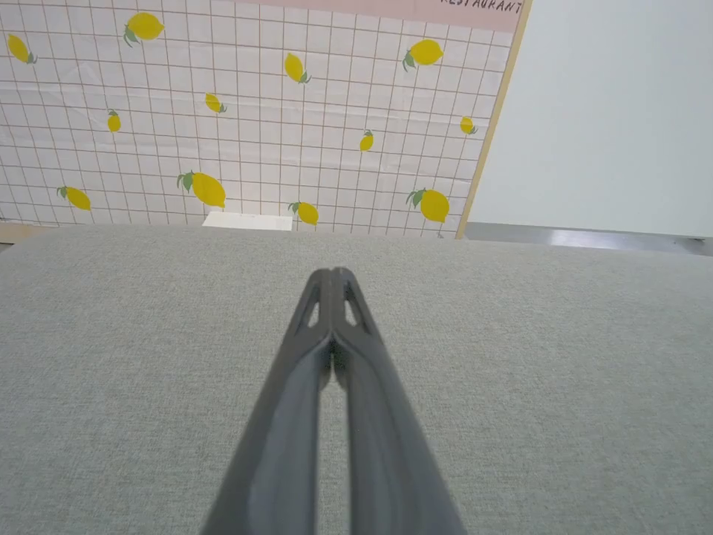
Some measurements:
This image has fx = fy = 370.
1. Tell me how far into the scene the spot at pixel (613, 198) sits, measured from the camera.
125.1 cm
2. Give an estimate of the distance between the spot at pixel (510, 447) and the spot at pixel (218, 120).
84.4 cm
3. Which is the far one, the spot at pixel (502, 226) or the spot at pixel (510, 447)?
The spot at pixel (502, 226)
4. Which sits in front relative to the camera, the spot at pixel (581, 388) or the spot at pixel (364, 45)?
The spot at pixel (581, 388)
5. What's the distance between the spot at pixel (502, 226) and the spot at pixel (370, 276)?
101.5 cm
